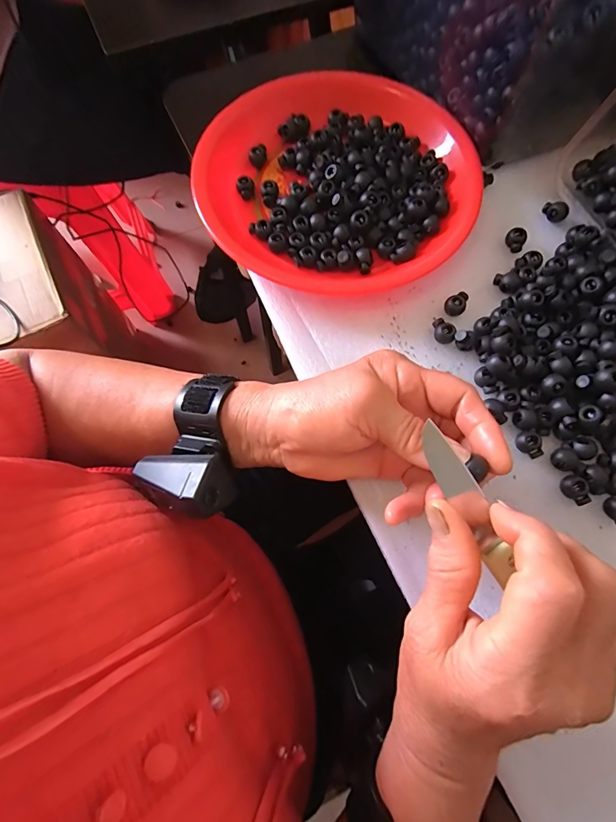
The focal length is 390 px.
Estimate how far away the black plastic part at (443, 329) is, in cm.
29.1
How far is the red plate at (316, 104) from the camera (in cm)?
32.8
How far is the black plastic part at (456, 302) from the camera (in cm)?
30.0
